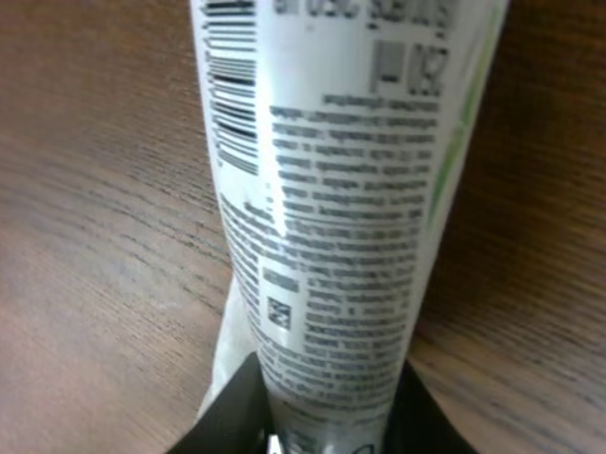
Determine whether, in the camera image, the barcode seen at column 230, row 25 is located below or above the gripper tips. Above.
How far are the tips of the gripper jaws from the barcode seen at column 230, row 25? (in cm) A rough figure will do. 7cm.
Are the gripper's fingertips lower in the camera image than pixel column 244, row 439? No.
